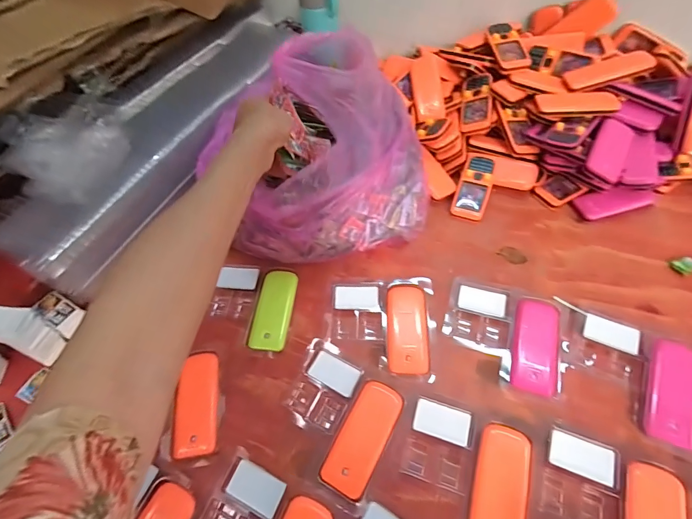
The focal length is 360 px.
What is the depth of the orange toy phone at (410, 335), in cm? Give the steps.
Opposite edges: (405, 284), (410, 375)
Actual span parallel to the image plane ~ 10.6 cm
Span in the image = sqrt((410 - 405)**2 + (375 - 284)**2) = 91 px
Depth = focal length * actual span / span in the image = 360 * 10.6 / 91 = 41.9 cm
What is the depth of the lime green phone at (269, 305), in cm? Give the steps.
Opposite edges: (284, 270), (264, 351)
Actual span parallel to the image plane ~ 10.2 cm
Span in the image = sqrt((284 - 264)**2 + (351 - 270)**2) = 83 px
Depth = focal length * actual span / span in the image = 360 * 10.2 / 83 = 44.2 cm
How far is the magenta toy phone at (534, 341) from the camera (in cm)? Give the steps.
Opposite edges: (536, 299), (533, 393)
Actual span parallel to the image plane ~ 10.4 cm
Span in the image = sqrt((536 - 533)**2 + (393 - 299)**2) = 94 px
Depth = focal length * actual span / span in the image = 360 * 10.4 / 94 = 39.8 cm
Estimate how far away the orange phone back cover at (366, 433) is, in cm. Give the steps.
Opposite edges: (386, 385), (337, 491)
Actual span parallel to the image plane ~ 11.6 cm
Span in the image = sqrt((386 - 337)**2 + (491 - 385)**2) = 117 px
Depth = focal length * actual span / span in the image = 360 * 11.6 / 117 = 35.7 cm
